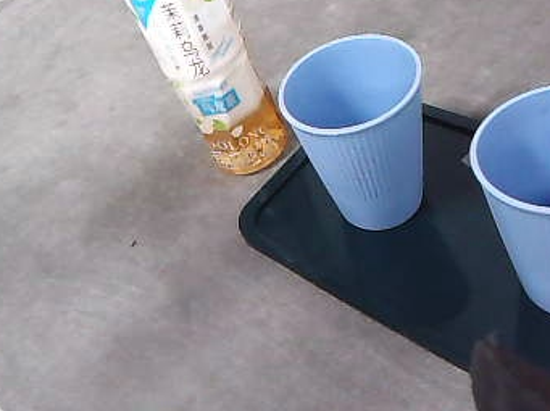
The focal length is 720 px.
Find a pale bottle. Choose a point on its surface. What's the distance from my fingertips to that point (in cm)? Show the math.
Where the fingertips would meet: pixel (228, 367), depth ≈ 12.3 cm
Pale bottle: pixel (195, 42), depth ≈ 45.6 cm
Ahead = object depth - fingertip depth = 45.6 - 12.3 = 33.3 cm
Right of the fingertips ≈ -1.8 cm
Down from the fingertips ≈ -12.4 cm
Total distance = √(ahead² + right² + down²) = √(33.3² + (-1.8)² + (-12.4)²) = 35.6 cm
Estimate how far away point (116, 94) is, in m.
0.68
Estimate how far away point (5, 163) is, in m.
0.67
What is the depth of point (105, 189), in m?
0.60
